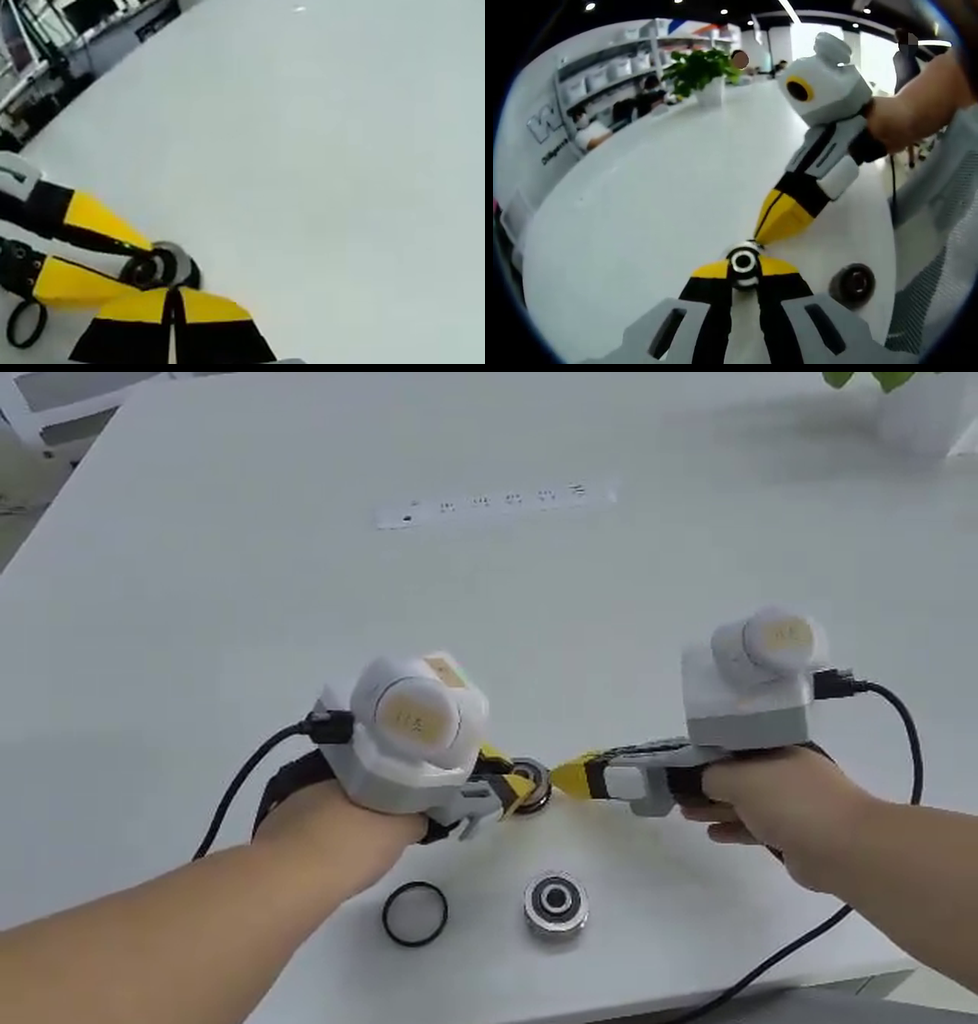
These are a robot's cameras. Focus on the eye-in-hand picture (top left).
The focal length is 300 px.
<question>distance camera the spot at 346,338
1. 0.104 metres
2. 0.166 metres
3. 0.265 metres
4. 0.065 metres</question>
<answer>1</answer>
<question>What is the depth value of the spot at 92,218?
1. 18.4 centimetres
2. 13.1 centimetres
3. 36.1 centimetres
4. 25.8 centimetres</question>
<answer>2</answer>
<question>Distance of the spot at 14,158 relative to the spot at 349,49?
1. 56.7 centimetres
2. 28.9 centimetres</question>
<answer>2</answer>
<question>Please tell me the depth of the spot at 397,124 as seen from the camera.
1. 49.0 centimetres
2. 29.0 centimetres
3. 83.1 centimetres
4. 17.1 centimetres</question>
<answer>4</answer>
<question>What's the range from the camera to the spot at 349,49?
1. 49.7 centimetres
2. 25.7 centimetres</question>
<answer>2</answer>
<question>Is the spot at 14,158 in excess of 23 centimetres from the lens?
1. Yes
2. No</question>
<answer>2</answer>
